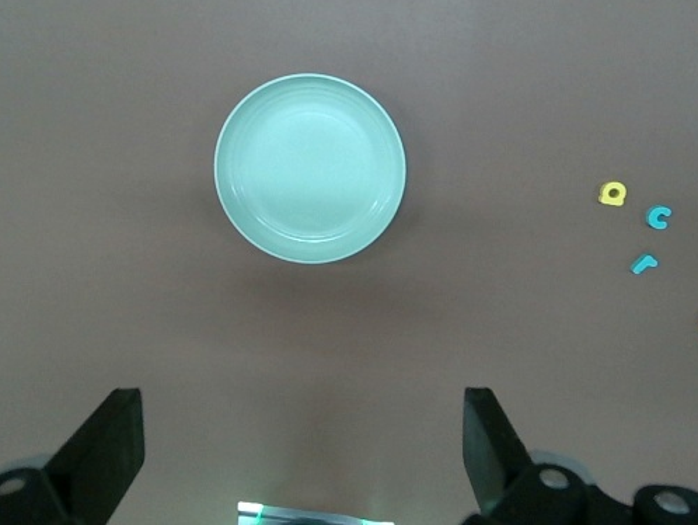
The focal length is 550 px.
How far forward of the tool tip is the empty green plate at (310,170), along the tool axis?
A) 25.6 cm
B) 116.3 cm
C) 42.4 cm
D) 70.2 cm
C
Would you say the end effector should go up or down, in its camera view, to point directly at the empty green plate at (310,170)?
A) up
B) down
A
